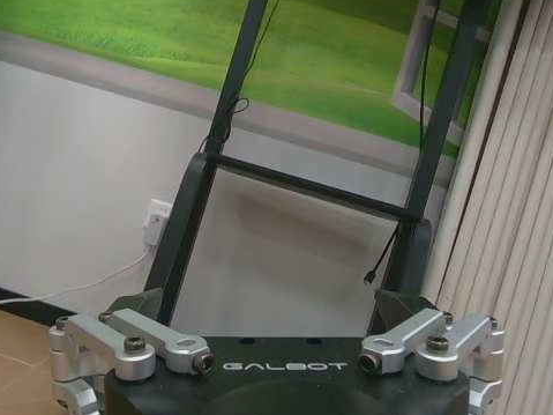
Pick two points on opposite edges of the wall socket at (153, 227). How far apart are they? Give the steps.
Actual span ≈ 12.4 cm
Edge pixels: (148, 244), (162, 201)
Span in pixels = √((162 − 148)² + (244 − 201)²) = 45 px
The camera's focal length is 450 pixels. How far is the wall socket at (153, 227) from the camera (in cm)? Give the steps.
Depth = focal length × actual span ÷ span in pixels = 450 × 12.4 ÷ 45 = 124.0 cm
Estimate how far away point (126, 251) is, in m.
1.28
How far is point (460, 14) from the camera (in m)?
1.12
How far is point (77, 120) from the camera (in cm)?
129.3
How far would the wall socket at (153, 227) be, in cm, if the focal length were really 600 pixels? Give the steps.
Depth = focal length × actual span ÷ span in pixels = 600 × 12.4 ÷ 45 = 165.3 cm
